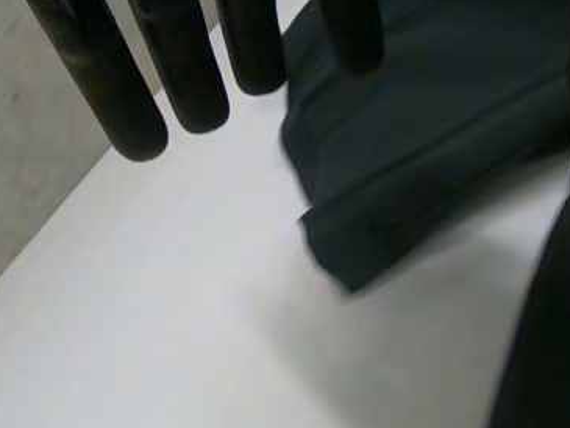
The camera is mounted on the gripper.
how far away is the surface at x=116, y=267 from the camera in this shot
Answer in centimetres. Digits only.
47.5
Give me the depth of the surface at x=14, y=183. Answer in centimetres. Digits only.
64.7
How far away does the surface at x=44, y=361 sit from the point where this was shot, in centimetres? Digits only.
45.8
depth from camera for the surface at x=83, y=219
Answer in centimetres. Digits only.
59.3
is the camera less than 10 centimetres away from the surface at x=491, y=242
True or false?
false
Which one is closer up, the surface at x=180, y=153 or the surface at x=202, y=236?
surface at x=202, y=236
